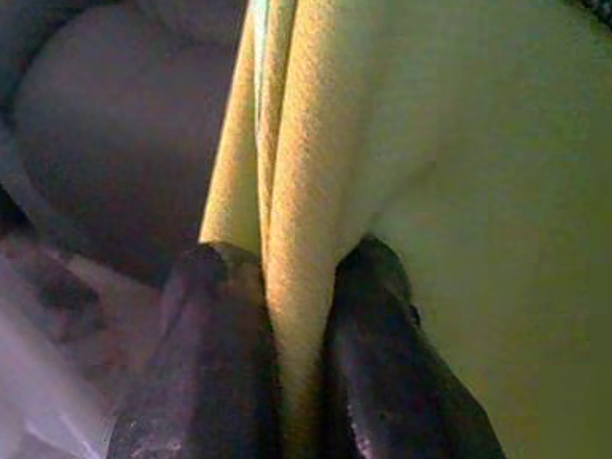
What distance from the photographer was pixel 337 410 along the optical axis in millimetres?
64

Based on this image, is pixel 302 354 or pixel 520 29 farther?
pixel 520 29

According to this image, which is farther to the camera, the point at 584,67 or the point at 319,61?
the point at 584,67

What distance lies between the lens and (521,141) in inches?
3.87

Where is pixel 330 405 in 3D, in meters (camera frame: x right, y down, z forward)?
(0.002, 0.018, 0.066)

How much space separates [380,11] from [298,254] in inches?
1.05

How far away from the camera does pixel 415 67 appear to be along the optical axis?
7.6 centimetres

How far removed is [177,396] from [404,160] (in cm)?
4.1

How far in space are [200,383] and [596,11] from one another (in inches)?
2.95

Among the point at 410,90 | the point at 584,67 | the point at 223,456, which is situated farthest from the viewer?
the point at 584,67

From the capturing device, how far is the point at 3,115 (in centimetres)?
74.9

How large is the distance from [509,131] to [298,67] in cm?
4.2

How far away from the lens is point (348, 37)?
0.217 ft

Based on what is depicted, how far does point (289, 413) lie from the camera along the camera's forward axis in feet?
0.224

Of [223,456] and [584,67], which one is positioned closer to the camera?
[223,456]

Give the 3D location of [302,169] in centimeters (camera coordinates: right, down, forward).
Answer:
(-0.1, -0.6, 6.8)

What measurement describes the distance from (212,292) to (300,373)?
13 millimetres

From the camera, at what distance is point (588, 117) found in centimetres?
10.2

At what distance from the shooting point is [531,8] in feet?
0.291

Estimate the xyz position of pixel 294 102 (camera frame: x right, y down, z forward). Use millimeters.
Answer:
(-1, -13, 67)

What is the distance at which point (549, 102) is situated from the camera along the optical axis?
0.319 feet

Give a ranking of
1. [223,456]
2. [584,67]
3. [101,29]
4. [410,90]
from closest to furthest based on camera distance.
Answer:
[223,456], [410,90], [584,67], [101,29]
